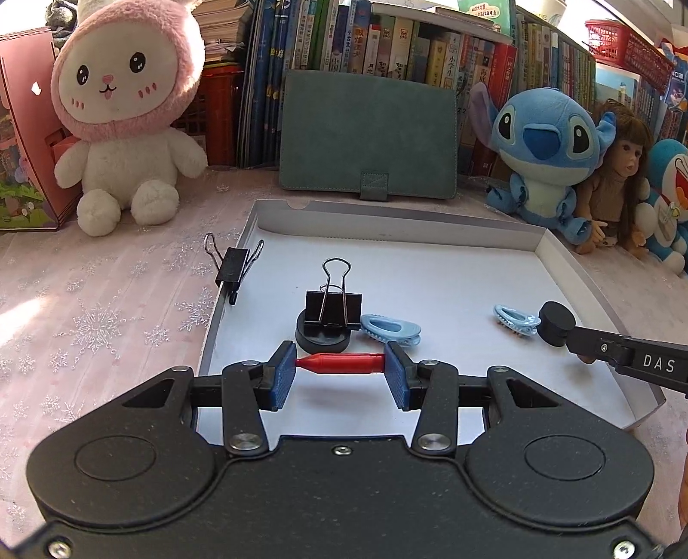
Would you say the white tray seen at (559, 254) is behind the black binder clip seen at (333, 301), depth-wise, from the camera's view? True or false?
True.

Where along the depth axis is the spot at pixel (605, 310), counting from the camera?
205 millimetres.

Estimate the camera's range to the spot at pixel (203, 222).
277 millimetres.

